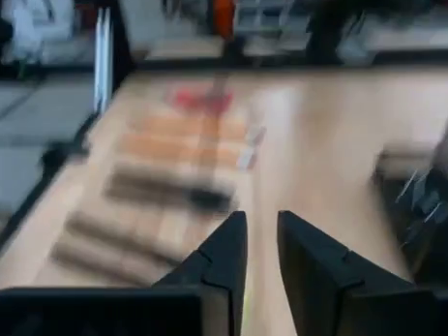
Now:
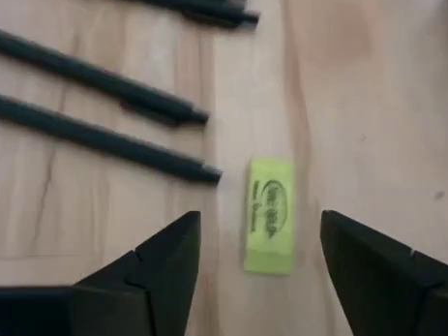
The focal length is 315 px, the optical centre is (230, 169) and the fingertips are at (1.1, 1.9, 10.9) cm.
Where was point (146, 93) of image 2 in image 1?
[167, 252]
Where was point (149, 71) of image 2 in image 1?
[171, 241]
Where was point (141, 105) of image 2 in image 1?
[163, 259]
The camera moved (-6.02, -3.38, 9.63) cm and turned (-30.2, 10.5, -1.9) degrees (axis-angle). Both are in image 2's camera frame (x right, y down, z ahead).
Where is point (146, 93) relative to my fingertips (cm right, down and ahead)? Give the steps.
In image 1: (167, 252)
Lens distortion: small
With the camera's turn undone = (167, 252) rotated by (30.2, -10.5, 1.9) degrees = (102, 78)
Disparity in x = 102 − 146 = -44 px
Pixels from centre = 102 − 230 = -128 px
Depth = (focal length × move right − pixels from centre × move ahead) ÷ disparity = (315 × (-6.02) − (-128) × 9.63) ÷ (-44) = (-1896.3 − (-1232.64)) ÷ (-44) = -663.66 ÷ (-44) = 15.1 cm
Right of the camera = (x − centre x) × depth ÷ focal length = (146 − 230) × 15.1 ÷ 315 = -4.0 cm
Down from the camera = (y − centre y) × depth ÷ focal length = (93 − 169) × 15.1 ÷ 315 = -3.6 cm
From the fingertips = (right, down, depth) − fingertips = (-4.0, -3.6, 15.1) − (1.1, 1.9, 10.9) = (-5.1, -5.5, 4.2) cm
Between the fingers? no
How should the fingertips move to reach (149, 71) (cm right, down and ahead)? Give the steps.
In image 1: (171, 241)
Lens distortion: small
With the camera's turn undone = (171, 241) rotated by (30.2, -10.5, 1.9) degrees = (105, 66)
Disparity in x = 105 − 149 = -44 px
Pixels from centre = 105 − 230 = -125 px
Depth = (focal length × move right − pixels from centre × move ahead) ÷ disparity = (315 × (-6.02) − (-125) × 9.63) ÷ (-44) = (-1896.3 − (-1203.75)) ÷ (-44) = -692.55 ÷ (-44) = 15.7 cm
Right of the camera = (x − centre x) × depth ÷ focal length = (149 − 230) × 15.7 ÷ 315 = -4.0 cm
Down from the camera = (y − centre y) × depth ÷ focal length = (71 − 169) × 15.7 ÷ 315 = -4.9 cm
From the fingertips = (right, down, depth) − fingertips = (-4.0, -4.9, 15.7) − (1.1, 1.9, 10.9) = (-5.1, -6.8, 4.8) cm
Between the fingers? no
